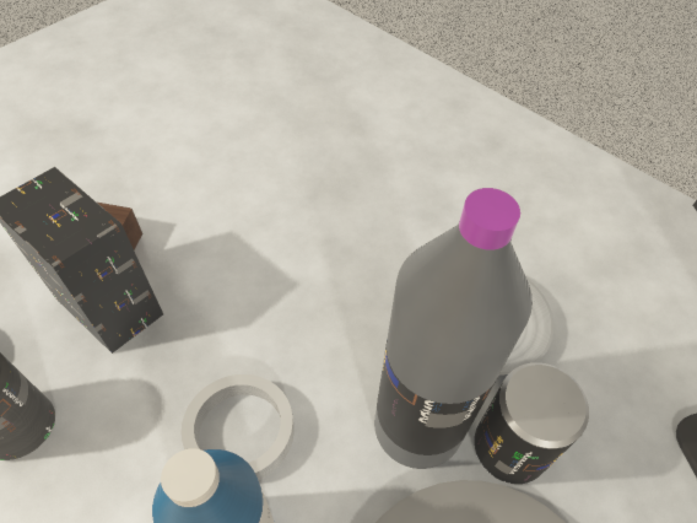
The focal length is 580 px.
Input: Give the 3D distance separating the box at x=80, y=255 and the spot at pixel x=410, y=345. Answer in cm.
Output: 28.9 cm.
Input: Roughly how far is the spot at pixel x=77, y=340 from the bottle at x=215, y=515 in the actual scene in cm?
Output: 32.1 cm.
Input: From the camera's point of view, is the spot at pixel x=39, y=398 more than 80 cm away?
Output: No.
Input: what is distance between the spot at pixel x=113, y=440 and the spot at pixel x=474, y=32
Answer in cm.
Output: 217.7 cm.
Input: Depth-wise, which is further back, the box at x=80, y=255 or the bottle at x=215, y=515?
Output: The box.
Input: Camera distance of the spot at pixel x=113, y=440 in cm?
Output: 53.8 cm.
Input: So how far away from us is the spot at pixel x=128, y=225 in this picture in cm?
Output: 64.4 cm.
